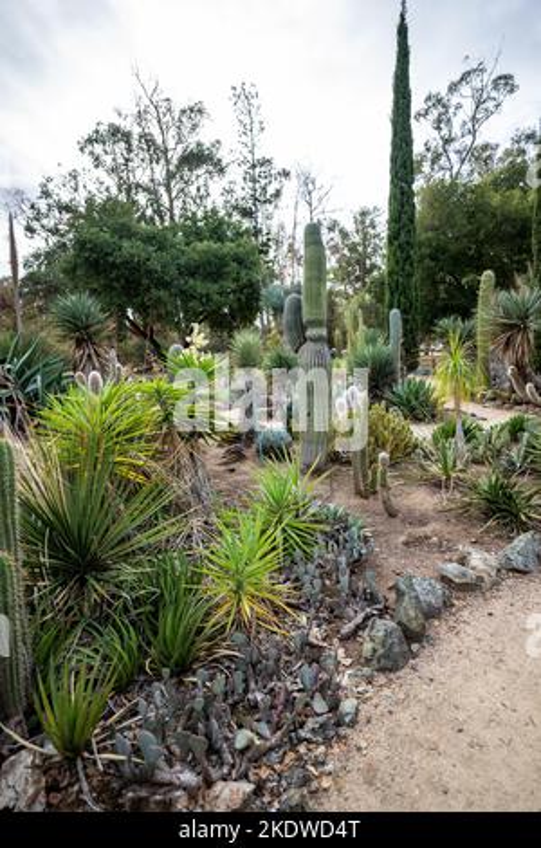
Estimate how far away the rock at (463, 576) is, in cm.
300.6
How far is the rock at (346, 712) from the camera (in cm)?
205.4
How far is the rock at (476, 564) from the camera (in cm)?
313.1
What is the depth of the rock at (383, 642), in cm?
238.1
